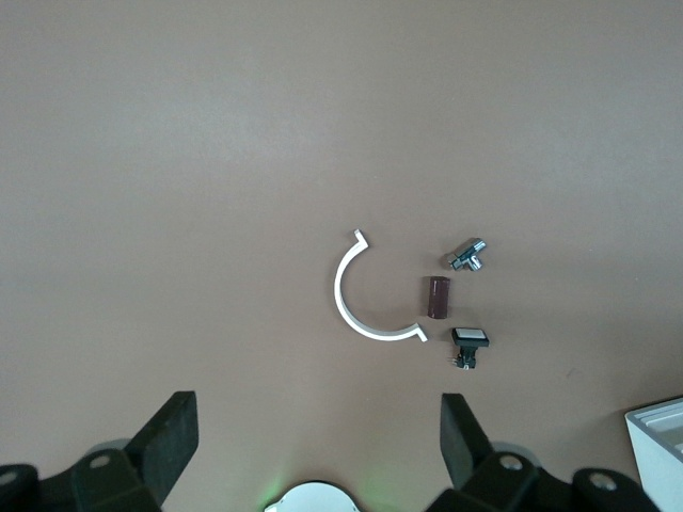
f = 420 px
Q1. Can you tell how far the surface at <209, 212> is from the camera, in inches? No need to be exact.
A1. 25

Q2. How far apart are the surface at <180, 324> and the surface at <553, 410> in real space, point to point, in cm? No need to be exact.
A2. 63

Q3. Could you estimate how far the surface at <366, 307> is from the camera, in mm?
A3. 655

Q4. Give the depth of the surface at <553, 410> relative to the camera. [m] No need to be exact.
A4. 0.67

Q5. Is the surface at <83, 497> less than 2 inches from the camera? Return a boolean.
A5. false

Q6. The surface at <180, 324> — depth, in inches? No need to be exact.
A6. 27

